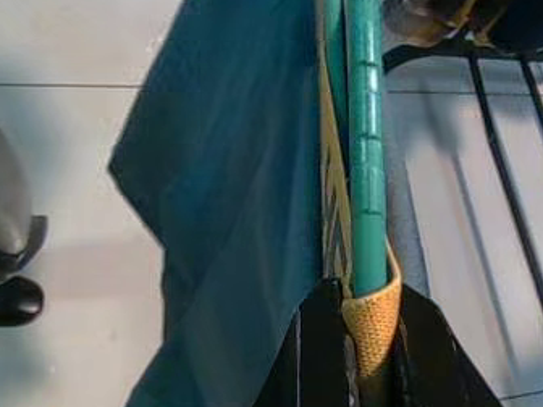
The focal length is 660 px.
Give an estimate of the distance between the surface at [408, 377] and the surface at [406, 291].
1.5 centimeters.
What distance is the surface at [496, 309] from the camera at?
99.7 centimeters.
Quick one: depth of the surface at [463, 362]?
7.9 centimeters.
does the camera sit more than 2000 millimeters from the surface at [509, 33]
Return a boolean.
False
